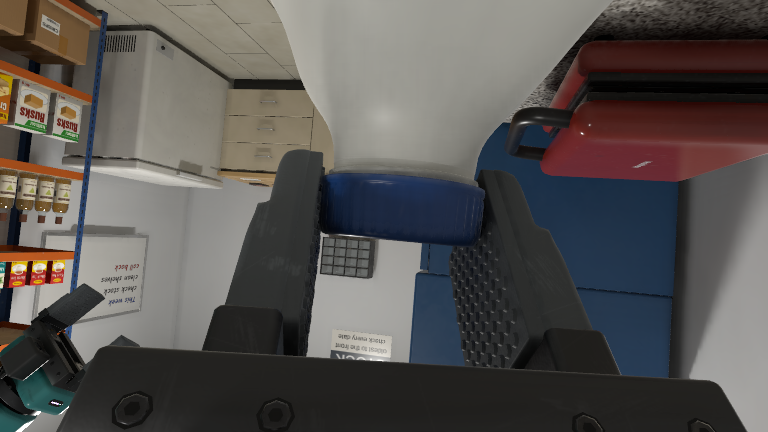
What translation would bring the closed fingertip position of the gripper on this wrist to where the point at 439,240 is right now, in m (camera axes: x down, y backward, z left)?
(0.006, 0.033, -0.009)

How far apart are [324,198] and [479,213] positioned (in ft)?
0.121

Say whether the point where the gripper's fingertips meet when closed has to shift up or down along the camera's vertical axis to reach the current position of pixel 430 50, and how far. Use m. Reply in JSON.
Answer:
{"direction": "up", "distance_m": 0.031}

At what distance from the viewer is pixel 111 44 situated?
264.4cm

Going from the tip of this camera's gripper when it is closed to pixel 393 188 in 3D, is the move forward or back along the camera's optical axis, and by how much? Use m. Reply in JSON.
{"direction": "back", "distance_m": 0.035}

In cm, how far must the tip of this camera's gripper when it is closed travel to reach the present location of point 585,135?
43.9

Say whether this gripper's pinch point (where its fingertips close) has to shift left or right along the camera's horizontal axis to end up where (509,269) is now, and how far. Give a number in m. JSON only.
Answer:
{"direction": "right", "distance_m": 0.024}

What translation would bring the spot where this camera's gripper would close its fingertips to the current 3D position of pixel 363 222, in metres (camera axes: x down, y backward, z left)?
(0.002, 0.034, 0.007)

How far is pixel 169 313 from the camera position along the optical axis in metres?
3.922

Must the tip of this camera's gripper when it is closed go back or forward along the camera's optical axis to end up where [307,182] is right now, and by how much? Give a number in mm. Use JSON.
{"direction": "back", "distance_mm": 25}

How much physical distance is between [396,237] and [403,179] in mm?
12

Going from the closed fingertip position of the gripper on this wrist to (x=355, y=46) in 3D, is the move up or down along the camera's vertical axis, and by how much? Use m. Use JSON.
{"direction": "up", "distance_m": 0.033}

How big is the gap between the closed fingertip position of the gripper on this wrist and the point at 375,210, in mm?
35

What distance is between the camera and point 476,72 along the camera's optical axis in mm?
93

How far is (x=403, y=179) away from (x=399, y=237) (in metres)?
0.012

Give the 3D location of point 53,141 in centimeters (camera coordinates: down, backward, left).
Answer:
(-45.3, -274.7, 200.8)

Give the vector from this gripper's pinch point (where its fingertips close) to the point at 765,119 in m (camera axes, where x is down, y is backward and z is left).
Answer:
(-0.096, -0.323, -0.381)

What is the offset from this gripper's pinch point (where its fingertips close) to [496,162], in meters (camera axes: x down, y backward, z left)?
(-0.122, -0.911, -0.257)

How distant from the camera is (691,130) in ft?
1.540

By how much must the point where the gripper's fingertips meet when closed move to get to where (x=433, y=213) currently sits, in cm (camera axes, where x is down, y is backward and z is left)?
(0.1, 3.5, -0.8)
